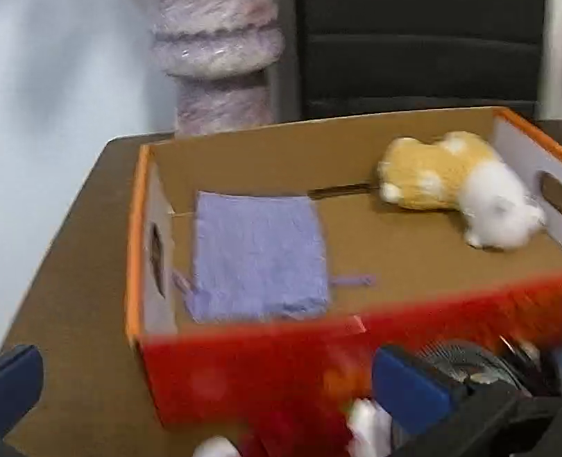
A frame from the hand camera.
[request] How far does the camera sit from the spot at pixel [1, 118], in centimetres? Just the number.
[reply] 59.6
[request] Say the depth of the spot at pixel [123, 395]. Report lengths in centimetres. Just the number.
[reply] 27.7
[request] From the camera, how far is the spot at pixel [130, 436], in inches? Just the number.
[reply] 10.0
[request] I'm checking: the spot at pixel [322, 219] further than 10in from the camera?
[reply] Yes.
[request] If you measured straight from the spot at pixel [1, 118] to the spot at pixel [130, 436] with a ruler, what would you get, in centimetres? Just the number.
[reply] 51.4
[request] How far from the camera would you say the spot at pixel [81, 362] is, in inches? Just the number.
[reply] 11.7
